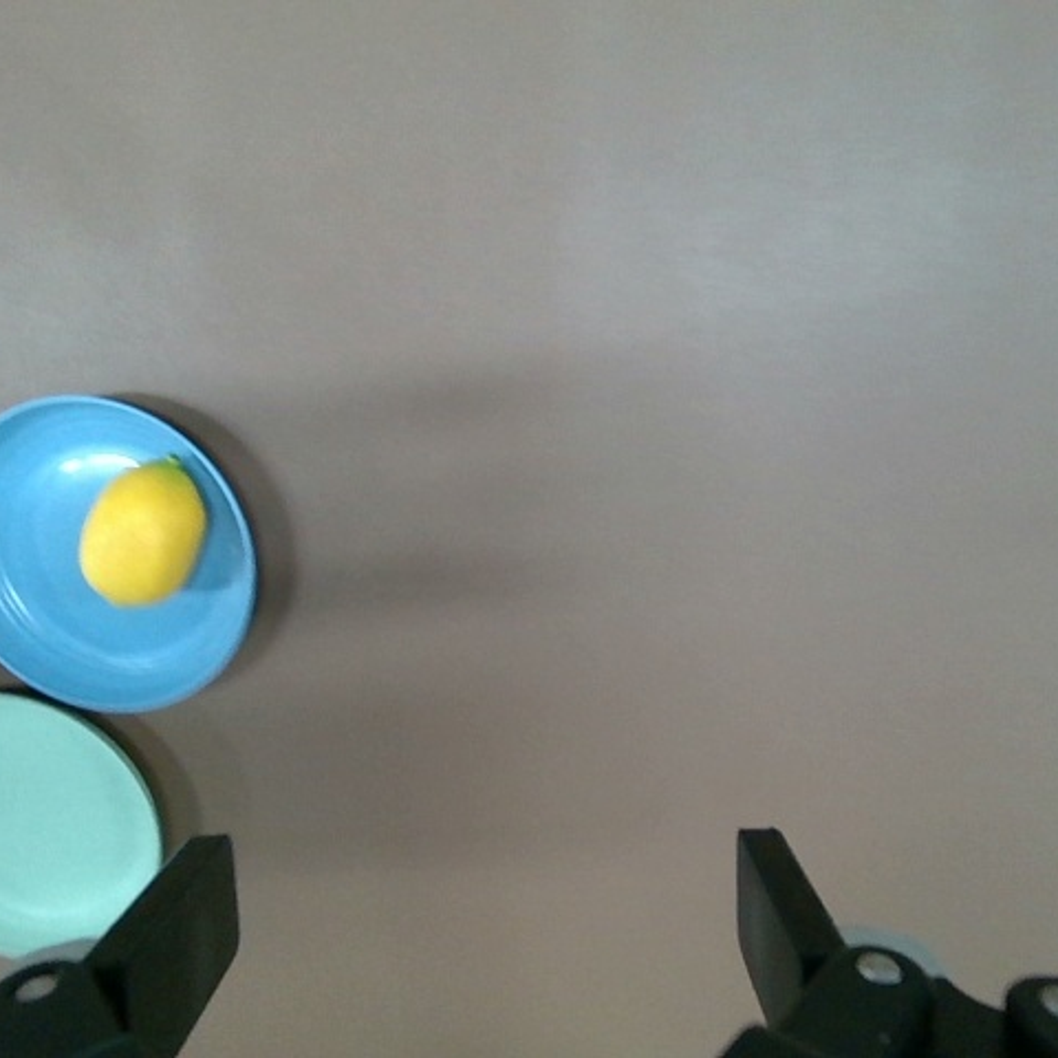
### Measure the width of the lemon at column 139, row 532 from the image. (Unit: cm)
A grasp on the lemon at column 139, row 532 requires a jaw opening of about 7.6 cm.

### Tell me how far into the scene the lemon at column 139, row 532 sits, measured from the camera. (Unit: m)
In this image, the depth of the lemon at column 139, row 532 is roughly 0.472 m.

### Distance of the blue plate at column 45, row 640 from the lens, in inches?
From where the picture was taken, the blue plate at column 45, row 640 is about 21.8 in away.

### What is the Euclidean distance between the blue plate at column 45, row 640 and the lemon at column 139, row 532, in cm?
A string stretched from the blue plate at column 45, row 640 to the lemon at column 139, row 532 would measure 14.9 cm.

